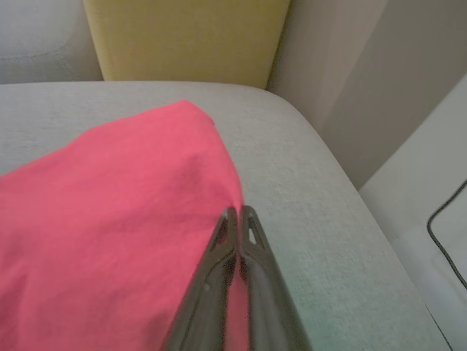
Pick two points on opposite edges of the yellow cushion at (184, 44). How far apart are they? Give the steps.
Physical size: about 29.6 cm
Endpoints: (95, 44), (277, 44)
Size in the image = 277 - 95 = 182 px
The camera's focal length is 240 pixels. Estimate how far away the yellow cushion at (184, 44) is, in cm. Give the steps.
Depth = focal length * physical size / size in the image = 240 * 29.6 / 182 = 39.0 cm
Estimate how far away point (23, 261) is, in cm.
14.0
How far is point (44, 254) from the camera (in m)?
0.14
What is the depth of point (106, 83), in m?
0.30
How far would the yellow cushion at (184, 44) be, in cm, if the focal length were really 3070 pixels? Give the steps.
Depth = focal length * physical size / size in the image = 3070 * 29.6 / 182 = 499.3 cm
